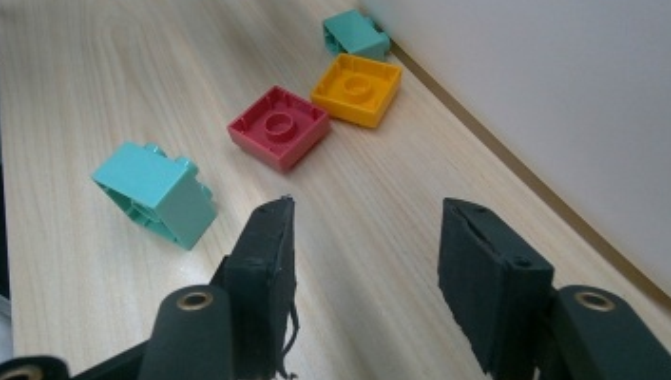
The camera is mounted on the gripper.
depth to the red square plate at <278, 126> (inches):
7.3
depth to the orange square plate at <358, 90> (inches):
7.6
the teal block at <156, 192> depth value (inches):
5.4
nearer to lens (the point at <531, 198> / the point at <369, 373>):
point at <369, 373>
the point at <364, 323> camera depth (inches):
5.5
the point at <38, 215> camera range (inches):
6.9
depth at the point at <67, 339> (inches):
5.6
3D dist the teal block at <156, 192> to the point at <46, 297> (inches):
2.6
